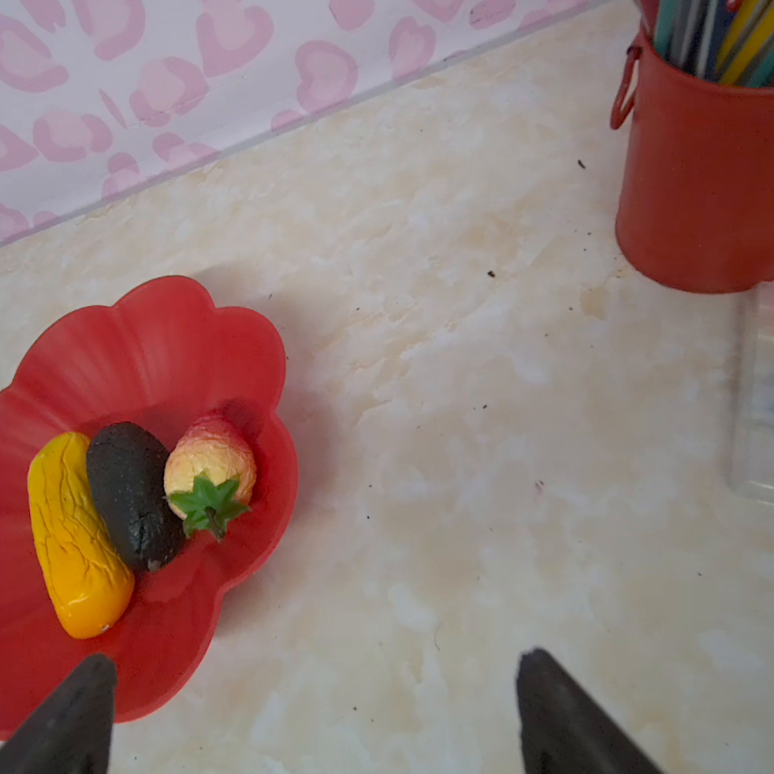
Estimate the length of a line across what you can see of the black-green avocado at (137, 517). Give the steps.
True size ≈ 8.2 cm
Edge pixels: (120, 422), (148, 570)
Size in pixels = √((148 − 120)² + (570 − 422)²) = 151 px
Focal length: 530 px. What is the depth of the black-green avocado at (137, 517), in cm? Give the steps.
Distance = focal length × true size ÷ size in pixels = 530 × 8.2 ÷ 151 = 28.8 cm
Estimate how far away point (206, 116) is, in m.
0.500
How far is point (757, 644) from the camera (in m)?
0.211
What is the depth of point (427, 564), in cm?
26.8
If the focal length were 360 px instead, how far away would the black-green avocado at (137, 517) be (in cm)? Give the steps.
Distance = focal length × true size ÷ size in pixels = 360 × 8.2 ÷ 151 = 19.5 cm
